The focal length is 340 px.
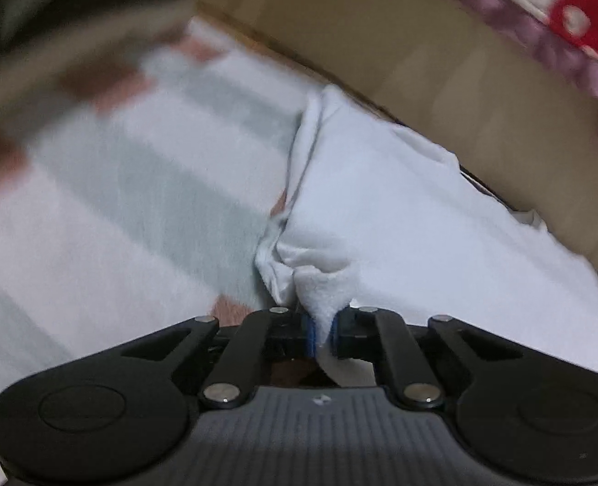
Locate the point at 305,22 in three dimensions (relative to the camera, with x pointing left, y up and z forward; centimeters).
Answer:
(-0.4, 27.7, 37.4)

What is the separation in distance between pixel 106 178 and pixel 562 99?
0.490 metres

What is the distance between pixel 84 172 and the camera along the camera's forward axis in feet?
0.555

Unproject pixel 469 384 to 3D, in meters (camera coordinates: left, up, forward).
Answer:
(-0.037, -0.032, 0.066)

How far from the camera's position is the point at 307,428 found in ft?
0.186

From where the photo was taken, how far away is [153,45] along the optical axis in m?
0.281

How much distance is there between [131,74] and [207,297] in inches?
8.09

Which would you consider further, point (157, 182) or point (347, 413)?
point (157, 182)

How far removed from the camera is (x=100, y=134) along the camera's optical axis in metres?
0.191

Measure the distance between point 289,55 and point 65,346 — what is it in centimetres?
42.2

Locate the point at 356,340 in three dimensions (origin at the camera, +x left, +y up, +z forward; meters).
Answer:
(-0.018, -0.031, 0.105)

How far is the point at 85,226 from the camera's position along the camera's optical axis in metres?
0.152

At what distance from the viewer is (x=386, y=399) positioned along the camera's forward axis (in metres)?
0.064

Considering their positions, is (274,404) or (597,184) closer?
(274,404)

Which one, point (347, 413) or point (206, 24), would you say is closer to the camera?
point (347, 413)

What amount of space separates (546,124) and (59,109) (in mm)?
526

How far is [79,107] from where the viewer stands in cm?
19.4

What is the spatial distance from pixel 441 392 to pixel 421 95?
416mm

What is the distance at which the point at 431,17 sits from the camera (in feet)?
1.065

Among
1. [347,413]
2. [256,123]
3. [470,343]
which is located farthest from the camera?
[256,123]

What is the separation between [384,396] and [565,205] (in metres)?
0.529

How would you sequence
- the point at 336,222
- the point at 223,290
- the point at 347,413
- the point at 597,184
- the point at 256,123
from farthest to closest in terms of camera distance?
the point at 597,184
the point at 256,123
the point at 336,222
the point at 223,290
the point at 347,413

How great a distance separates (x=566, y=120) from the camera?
1.102 feet
